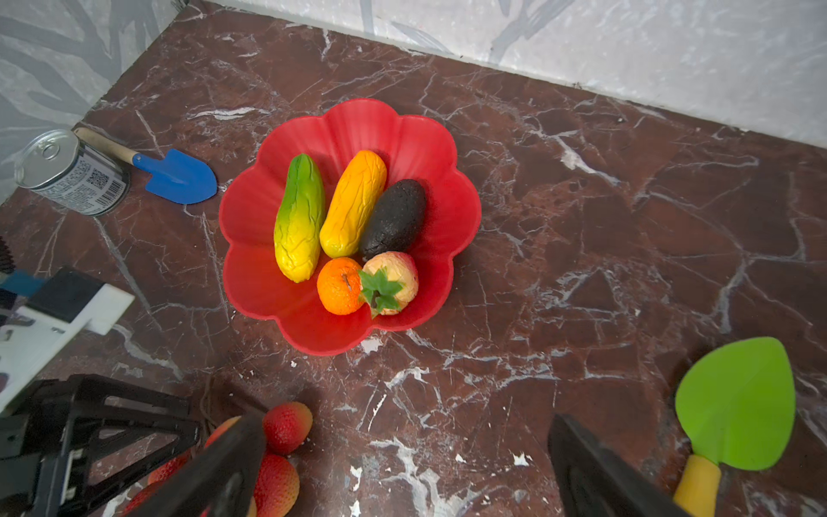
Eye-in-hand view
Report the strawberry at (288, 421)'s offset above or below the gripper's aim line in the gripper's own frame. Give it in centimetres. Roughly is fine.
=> 13 cm down.
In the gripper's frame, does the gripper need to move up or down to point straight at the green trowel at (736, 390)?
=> Down.
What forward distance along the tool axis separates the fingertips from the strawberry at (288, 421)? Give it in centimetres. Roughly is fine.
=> 10 cm.
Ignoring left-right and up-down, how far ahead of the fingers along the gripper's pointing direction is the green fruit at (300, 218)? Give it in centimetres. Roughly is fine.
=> 21 cm.
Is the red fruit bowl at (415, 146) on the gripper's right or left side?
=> Right.
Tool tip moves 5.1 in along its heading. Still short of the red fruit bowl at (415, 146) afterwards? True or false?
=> True.
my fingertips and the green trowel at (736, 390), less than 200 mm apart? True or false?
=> False.
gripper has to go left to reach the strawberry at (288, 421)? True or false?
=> True.
